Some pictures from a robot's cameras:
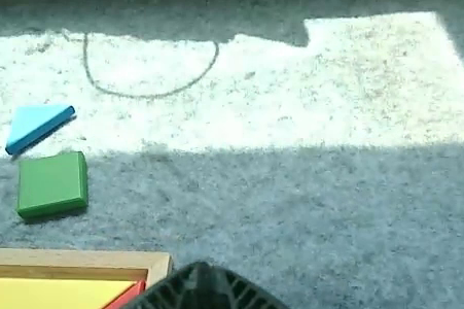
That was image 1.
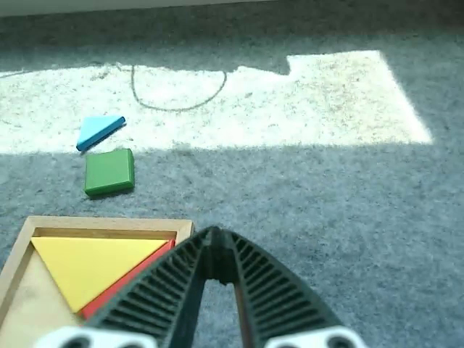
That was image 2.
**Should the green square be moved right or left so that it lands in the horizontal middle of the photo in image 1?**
right

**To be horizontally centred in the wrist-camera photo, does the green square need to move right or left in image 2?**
right

